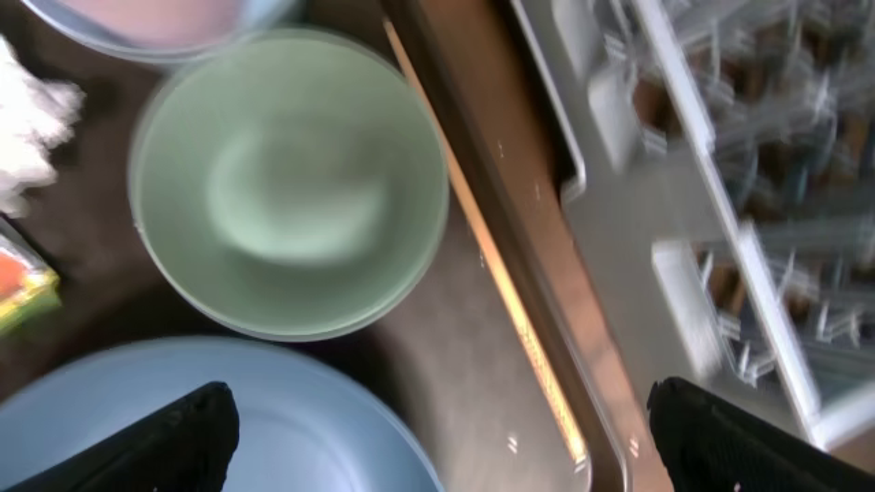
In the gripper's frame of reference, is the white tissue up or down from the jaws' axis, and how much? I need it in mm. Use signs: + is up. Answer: +46
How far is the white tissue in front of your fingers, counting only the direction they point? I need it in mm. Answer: 112
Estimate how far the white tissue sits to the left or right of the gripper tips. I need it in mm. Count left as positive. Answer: +160
